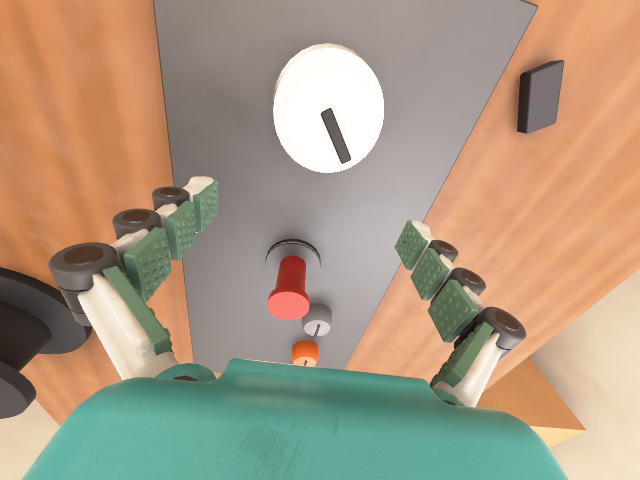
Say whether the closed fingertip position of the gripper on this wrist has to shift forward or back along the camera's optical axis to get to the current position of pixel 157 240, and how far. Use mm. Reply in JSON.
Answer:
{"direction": "back", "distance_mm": 64}

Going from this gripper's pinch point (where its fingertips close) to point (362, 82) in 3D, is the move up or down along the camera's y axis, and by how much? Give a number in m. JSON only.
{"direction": "up", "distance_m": 0.083}

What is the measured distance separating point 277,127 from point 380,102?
7.1 cm

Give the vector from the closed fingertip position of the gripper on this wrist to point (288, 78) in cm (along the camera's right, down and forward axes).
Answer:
(-1.6, -8.6, 0.0)

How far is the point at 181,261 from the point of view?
12.15 inches

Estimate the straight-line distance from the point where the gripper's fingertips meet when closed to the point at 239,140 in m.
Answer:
0.124

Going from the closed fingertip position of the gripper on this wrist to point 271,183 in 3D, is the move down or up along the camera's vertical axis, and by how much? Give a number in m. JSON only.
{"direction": "up", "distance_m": 0.042}

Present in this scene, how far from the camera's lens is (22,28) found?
0.181m

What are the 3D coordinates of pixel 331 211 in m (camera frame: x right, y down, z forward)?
(0.013, -0.031, 0.260)

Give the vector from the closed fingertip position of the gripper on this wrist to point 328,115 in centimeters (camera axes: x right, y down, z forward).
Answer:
(0.9, -6.4, 0.1)

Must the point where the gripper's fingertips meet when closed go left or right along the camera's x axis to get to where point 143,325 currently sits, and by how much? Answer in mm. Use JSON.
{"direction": "left", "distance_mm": 40}

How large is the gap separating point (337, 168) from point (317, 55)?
0.070 metres

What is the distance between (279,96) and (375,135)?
7.0cm

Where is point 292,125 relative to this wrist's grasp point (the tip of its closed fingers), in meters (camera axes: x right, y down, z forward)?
(-0.015, -0.060, 0.006)

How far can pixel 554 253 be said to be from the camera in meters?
0.314

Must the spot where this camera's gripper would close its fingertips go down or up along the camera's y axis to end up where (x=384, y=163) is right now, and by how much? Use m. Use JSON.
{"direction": "up", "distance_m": 0.060}

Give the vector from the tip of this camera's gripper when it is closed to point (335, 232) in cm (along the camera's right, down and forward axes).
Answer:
(2.1, 0.6, 12.6)

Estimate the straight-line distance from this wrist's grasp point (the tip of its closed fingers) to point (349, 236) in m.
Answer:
0.135

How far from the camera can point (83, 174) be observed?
0.800 ft

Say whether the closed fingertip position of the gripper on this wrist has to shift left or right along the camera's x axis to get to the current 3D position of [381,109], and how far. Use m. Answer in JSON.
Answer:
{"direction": "right", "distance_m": 0.045}
